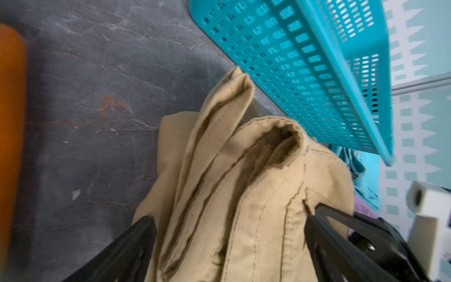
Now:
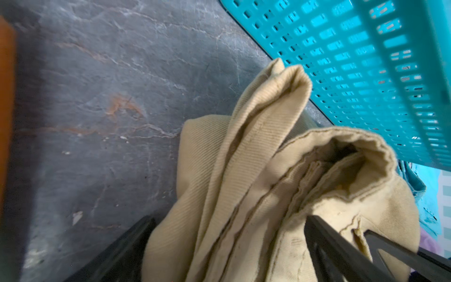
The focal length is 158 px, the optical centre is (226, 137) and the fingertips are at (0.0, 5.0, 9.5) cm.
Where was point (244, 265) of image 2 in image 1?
[212, 224]
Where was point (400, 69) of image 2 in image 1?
[323, 77]
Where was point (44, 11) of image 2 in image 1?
[42, 26]
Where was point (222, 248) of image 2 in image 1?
[193, 208]
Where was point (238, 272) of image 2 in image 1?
[206, 229]
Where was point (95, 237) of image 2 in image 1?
[92, 210]
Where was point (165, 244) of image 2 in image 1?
[150, 209]
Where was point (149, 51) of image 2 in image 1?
[132, 59]
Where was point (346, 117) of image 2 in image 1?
[299, 113]
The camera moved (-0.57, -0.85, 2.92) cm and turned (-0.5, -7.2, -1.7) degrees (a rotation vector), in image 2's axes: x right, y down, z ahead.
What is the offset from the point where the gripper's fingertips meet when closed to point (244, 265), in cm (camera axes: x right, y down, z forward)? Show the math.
In image 1: (212, 224)
Lens distortion: small
Without the rotation = (212, 224) rotated by (0.5, 7.2, 1.7) degrees = (229, 222)
Disparity in y = 222 - 265 = -43 px
Pixels from centre = 222 - 137 = 85 px
Depth = (focal length × move down - pixels from centre × move ahead) / disparity = (158 × (-0.85) - 85 × 2.92) / (-43) = (-134.3 - 248.2) / (-43) = -382.5 / (-43) = 8.9 cm
Right of the camera ≈ 1.0 cm
Down from the camera ≈ 6.7 cm
Offset = (right, down, depth) - fingertips = (1.0, 6.7, 8.9) - (0.0, 5.0, 9.5) = (1.0, 1.7, -0.6) cm
Between the fingers? maybe
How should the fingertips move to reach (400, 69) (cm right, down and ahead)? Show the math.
In image 1: (323, 77)
Lens distortion: small
Without the rotation = (323, 77) rotated by (0.5, 7.2, 1.7) degrees = (355, 73)
Disparity in x = 355 - 400 = -45 px
Pixels from centre = 355 - 226 = 129 px
Depth = (focal length × move right - pixels from centre × move ahead) / disparity = (158 × (-0.57) - 129 × 2.92) / (-45) = (-90.06 - 376.68) / (-45) = -466.74 / (-45) = 10.4 cm
Right of the camera ≈ 11.5 cm
Down from the camera ≈ -4.2 cm
Offset = (right, down, depth) - fingertips = (11.5, -4.2, 10.4) - (0.0, 5.0, 9.5) = (11.5, -9.2, 0.9) cm
Between the fingers? no
